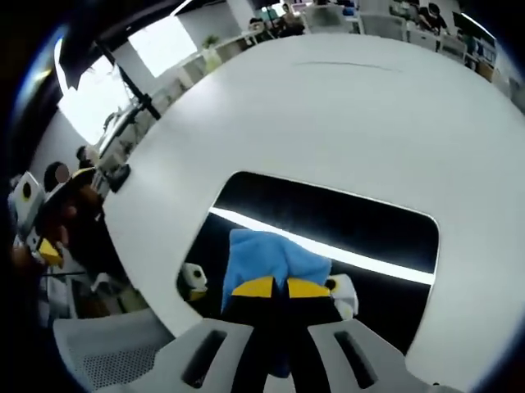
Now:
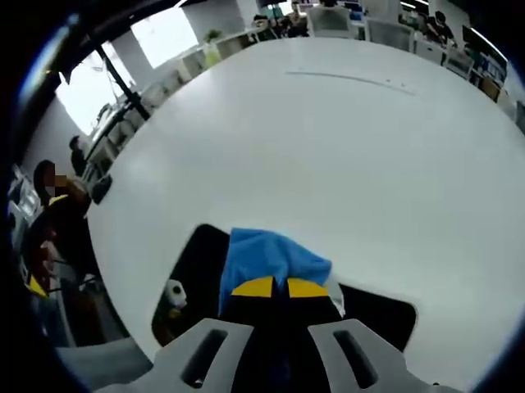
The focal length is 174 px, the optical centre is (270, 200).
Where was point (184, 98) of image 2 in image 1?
[199, 93]
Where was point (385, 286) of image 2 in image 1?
[406, 204]
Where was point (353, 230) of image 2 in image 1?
[369, 163]
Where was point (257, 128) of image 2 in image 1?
[277, 105]
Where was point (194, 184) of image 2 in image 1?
[224, 149]
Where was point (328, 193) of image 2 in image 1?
[344, 140]
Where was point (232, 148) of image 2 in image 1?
[257, 120]
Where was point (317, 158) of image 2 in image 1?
[331, 119]
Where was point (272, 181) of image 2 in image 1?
[297, 136]
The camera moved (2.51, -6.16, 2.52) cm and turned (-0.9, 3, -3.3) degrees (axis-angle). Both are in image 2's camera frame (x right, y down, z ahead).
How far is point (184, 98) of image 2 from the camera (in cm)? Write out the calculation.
Match in image 1: (199, 93)
Lens distortion: too large to triangulate
Estimated depth ≈ 41.5 cm
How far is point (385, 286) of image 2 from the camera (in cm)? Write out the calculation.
Match in image 1: (406, 204)
Lens distortion: too large to triangulate
Estimated depth ≈ 10.6 cm
